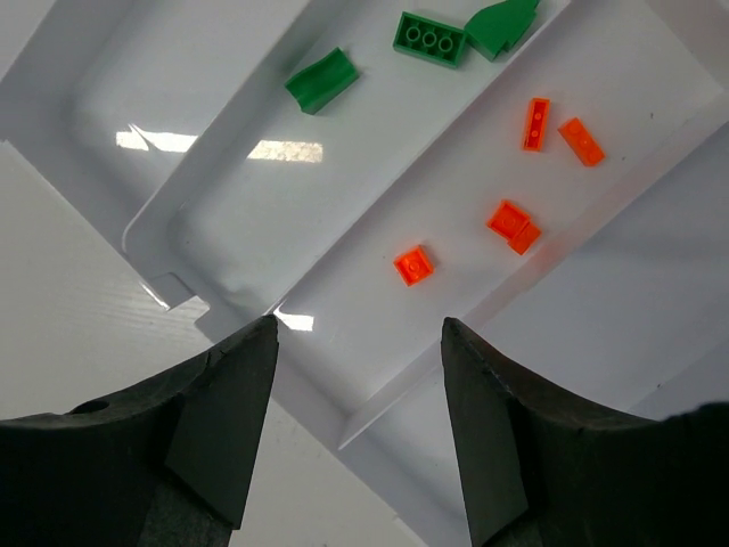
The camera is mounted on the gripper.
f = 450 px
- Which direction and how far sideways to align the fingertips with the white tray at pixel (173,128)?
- Roughly 107 millimeters left for the white tray.
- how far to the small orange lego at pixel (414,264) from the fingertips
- 95 millimeters in a straight line.
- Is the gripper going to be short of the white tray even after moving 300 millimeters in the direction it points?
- no
